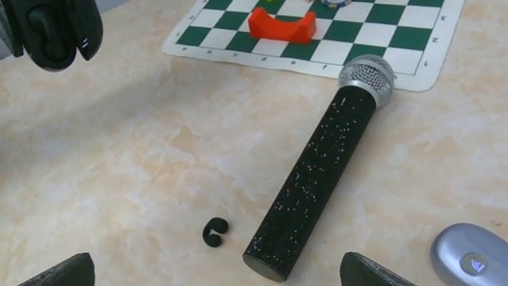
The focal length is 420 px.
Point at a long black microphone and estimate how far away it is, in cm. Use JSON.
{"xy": [365, 76], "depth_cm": 37.1}
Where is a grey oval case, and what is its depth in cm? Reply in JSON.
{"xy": [479, 265], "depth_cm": 28.0}
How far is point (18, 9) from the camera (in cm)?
20.6
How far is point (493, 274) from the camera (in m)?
0.275
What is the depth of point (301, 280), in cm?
33.3
